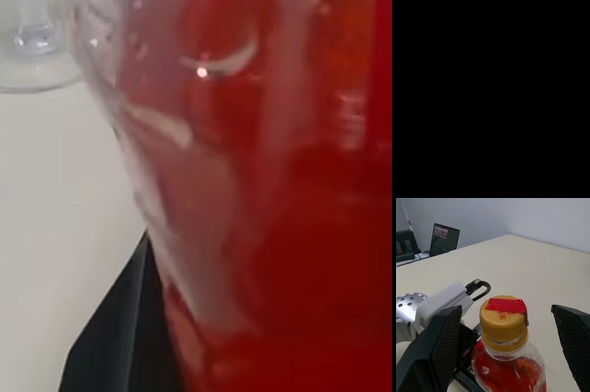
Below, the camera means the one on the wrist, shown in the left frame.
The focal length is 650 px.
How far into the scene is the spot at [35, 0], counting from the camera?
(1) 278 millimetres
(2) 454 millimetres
(1) 278 millimetres
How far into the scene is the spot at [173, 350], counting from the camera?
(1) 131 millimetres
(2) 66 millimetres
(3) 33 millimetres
(2) 66 millimetres
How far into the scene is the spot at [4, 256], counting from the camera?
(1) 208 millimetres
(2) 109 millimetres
(1) 208 millimetres
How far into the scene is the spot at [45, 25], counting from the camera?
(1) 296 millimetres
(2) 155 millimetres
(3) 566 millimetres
(1) 296 millimetres
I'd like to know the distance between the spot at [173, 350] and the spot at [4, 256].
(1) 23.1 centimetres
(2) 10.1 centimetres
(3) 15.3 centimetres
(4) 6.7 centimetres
(3) 15.3 centimetres
